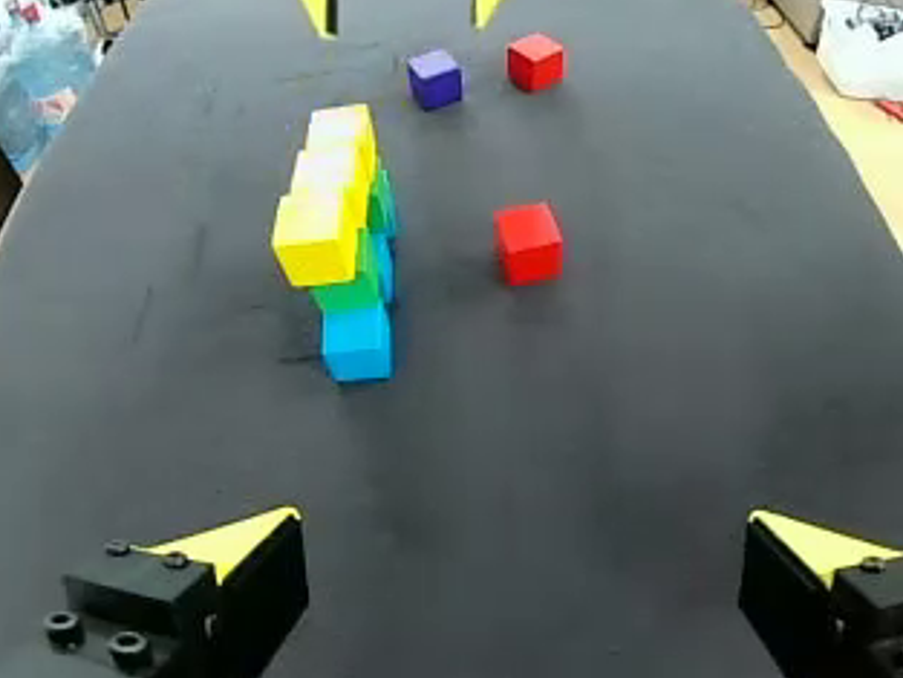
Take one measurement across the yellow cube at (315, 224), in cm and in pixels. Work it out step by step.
Actual span ~ 4.3 cm
Edges: (315, 188), (315, 284)
Apparent span = 284 - 188 = 96 px
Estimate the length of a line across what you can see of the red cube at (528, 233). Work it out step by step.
Actual span ~ 4.1 cm
Edges: (524, 207), (536, 281)
Apparent span = sqrt((536 - 524)**2 + (281 - 207)**2) = 75 px
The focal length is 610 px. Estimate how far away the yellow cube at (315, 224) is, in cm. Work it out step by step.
Distance from the camera = focal length * actual span / apparent span = 610 * 4.3 / 96 = 27.3 cm
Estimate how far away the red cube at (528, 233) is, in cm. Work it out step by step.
Distance from the camera = focal length * actual span / apparent span = 610 * 4.1 / 75 = 33.3 cm
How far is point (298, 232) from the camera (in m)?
0.252
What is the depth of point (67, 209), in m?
0.387
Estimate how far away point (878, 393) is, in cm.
30.1
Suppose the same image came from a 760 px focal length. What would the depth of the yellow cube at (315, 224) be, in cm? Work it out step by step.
Distance from the camera = focal length * actual span / apparent span = 760 * 4.3 / 96 = 34.0 cm
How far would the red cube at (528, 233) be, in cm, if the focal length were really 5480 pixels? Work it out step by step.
Distance from the camera = focal length * actual span / apparent span = 5480 * 4.1 / 75 = 299.6 cm
